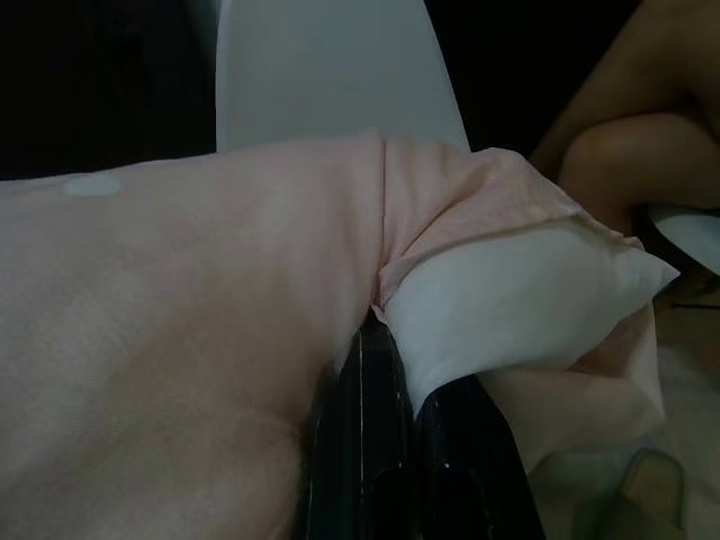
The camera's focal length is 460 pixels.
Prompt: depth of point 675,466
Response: About 81.9 cm.

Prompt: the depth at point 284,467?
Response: About 7.3 cm.

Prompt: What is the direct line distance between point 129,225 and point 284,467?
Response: About 5.4 cm.

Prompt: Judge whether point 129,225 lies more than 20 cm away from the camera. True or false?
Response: False.

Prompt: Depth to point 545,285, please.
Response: About 9.7 cm.

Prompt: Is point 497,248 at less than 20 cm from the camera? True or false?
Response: True.

